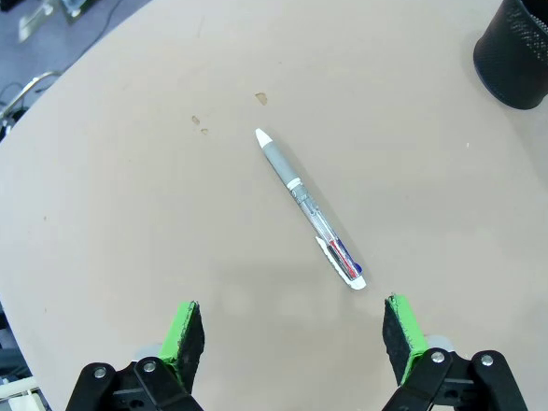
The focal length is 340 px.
1. I need to know which of the spot at (493, 162) and the spot at (97, 202) is farther from the camera.
The spot at (97, 202)
2. Estimate depth: the spot at (407, 203).
9.3 in
3. the camera and the spot at (247, 172) less than 4 in apart?
Nope
4. Please report the distance between the lens and the spot at (40, 118).
12.0 in
